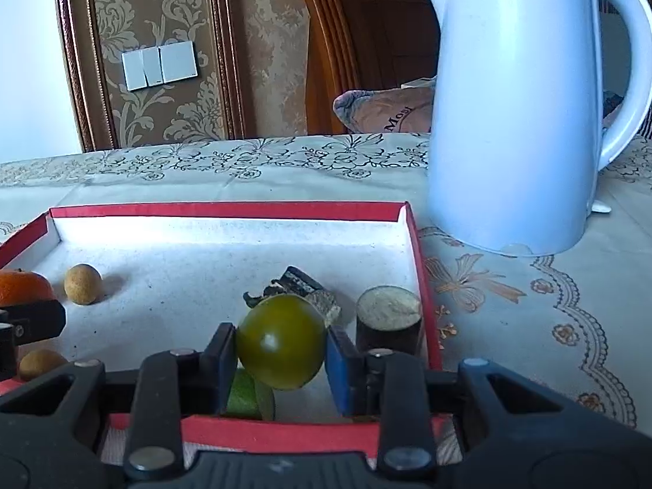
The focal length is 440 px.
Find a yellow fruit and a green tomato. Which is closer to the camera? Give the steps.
Yellow fruit: pixel (83, 280), depth: about 28.0 cm
Green tomato: pixel (281, 336), depth: about 13.1 cm
Depths: 13.1 < 28.0
Closer: green tomato
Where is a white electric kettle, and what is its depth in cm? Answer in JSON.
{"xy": [518, 148], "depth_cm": 27.3}
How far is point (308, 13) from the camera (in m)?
1.160
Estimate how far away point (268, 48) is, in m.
1.127
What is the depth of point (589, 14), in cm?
22.7
